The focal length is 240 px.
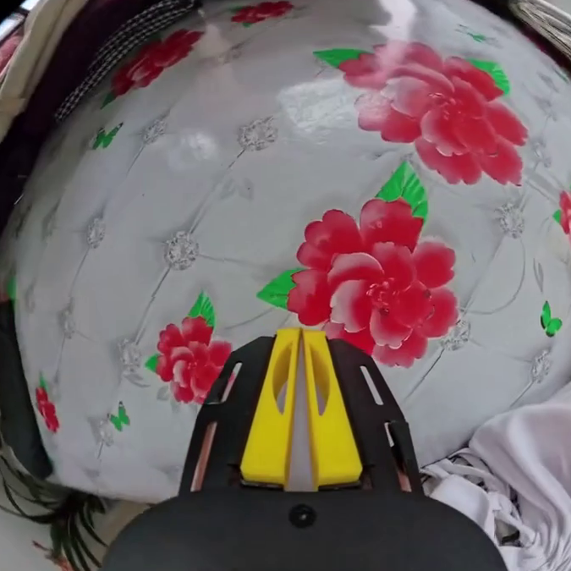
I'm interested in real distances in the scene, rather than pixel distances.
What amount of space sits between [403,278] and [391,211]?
0.034 m

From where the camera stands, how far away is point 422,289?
10.9cm

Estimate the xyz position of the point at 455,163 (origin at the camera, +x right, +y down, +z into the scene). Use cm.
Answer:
(9.4, -7.6, 10.9)

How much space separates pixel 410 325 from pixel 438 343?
0.81 inches

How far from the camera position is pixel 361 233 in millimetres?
112

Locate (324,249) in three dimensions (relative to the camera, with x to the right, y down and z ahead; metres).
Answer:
(0.018, -0.017, 0.114)

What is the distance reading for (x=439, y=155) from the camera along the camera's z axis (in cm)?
11.0

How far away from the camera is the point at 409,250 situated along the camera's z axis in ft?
0.359

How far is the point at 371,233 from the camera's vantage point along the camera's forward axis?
0.112m

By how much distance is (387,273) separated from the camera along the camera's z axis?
111mm

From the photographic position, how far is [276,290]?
11.7 centimetres

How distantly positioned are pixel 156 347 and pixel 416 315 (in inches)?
5.71

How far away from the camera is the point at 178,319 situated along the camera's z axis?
0.124 m

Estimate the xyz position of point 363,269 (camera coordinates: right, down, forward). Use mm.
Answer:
(37, -9, 112)

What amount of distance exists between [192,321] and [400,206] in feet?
0.402

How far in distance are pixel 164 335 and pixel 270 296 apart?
6.6 cm

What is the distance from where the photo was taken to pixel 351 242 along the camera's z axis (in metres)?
0.113
